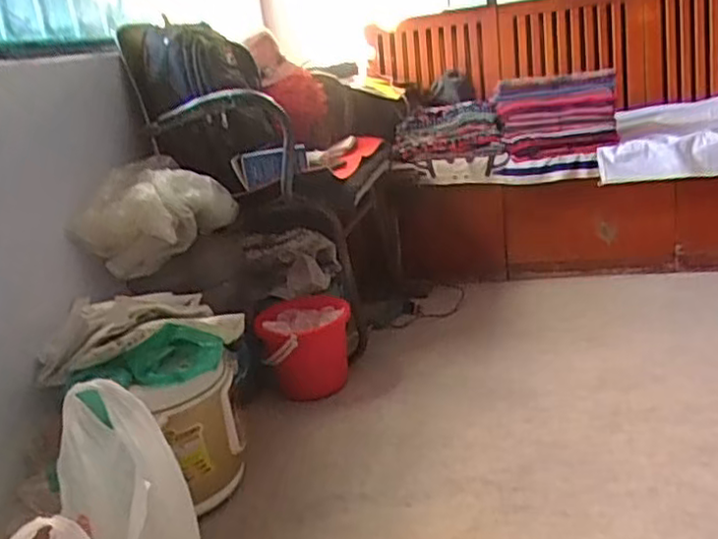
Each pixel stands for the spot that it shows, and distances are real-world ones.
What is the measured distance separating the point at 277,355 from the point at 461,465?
474mm

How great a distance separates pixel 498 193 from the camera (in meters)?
1.983

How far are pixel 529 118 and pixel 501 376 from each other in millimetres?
781

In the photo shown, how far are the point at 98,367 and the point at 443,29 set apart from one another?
5.519 ft

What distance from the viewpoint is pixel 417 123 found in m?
2.002

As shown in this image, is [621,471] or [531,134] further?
[531,134]

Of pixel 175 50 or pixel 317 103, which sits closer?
pixel 175 50

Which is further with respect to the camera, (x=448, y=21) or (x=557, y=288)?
(x=448, y=21)

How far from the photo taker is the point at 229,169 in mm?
1543

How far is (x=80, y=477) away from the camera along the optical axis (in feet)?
2.924

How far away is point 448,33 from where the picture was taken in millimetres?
2304

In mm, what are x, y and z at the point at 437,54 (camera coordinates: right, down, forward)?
(262, -720, 2308)

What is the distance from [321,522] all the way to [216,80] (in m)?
1.016

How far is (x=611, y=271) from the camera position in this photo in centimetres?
201.8

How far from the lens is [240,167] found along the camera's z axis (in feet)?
5.062

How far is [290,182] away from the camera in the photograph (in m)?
1.500

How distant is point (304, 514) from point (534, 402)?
529mm

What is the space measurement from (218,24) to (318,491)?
1793 mm

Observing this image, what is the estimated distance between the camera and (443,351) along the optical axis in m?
1.656

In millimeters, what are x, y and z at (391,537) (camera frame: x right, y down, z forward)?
(53, 428, 1101)

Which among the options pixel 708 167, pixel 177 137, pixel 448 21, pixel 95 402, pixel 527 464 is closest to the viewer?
pixel 95 402

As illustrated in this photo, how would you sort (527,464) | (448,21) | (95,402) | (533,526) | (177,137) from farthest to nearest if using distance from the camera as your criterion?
1. (448,21)
2. (177,137)
3. (527,464)
4. (533,526)
5. (95,402)

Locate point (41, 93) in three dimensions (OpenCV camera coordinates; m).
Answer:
(-0.606, -0.336, 1.317)
